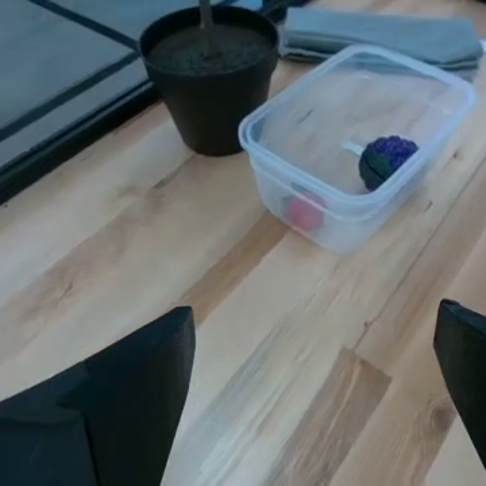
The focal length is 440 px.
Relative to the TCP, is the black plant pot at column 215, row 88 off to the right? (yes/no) No
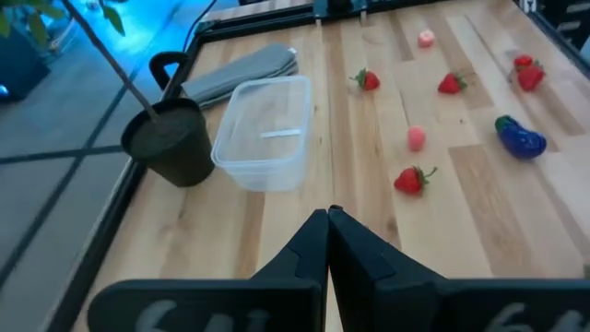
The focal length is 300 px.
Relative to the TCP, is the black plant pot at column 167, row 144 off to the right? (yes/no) No
